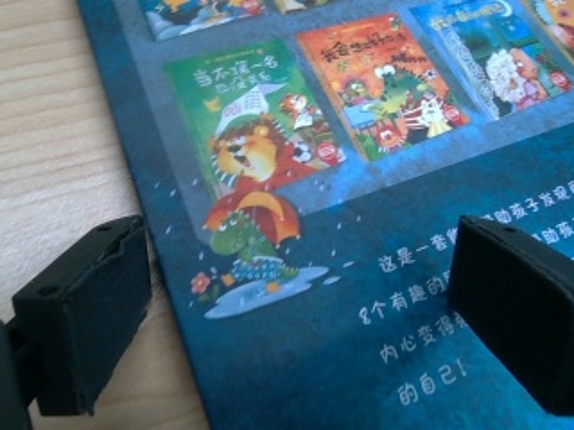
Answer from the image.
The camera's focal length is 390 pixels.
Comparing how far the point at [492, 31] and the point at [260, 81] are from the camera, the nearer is the point at [260, 81].
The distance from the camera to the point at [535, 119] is 4.8 inches.
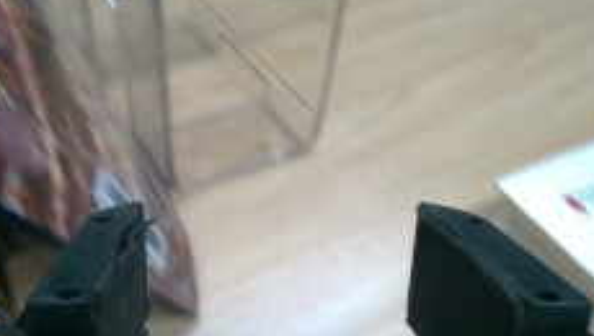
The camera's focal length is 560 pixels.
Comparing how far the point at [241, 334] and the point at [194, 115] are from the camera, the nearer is the point at [241, 334].
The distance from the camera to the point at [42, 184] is 5.8 inches.
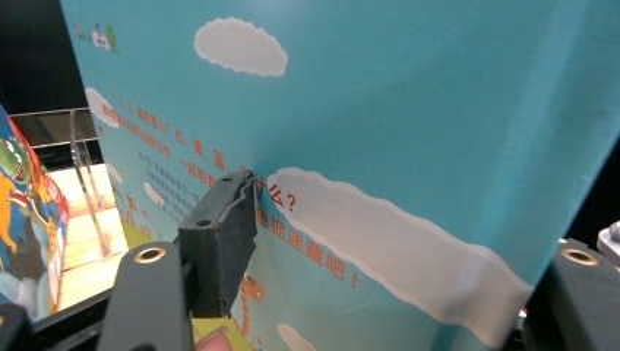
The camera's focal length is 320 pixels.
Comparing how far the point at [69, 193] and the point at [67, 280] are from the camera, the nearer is the point at [67, 280].
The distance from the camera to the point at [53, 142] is 14.7 inches.
